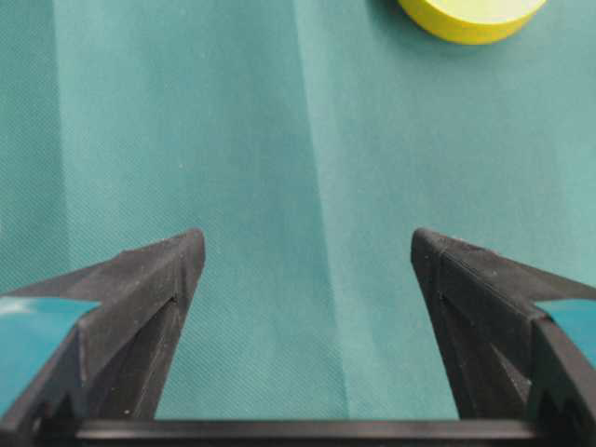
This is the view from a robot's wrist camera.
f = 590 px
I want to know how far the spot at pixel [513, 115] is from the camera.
approximately 268 mm
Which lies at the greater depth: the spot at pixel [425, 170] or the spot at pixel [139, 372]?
the spot at pixel [425, 170]
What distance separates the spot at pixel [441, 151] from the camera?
approximately 263 mm
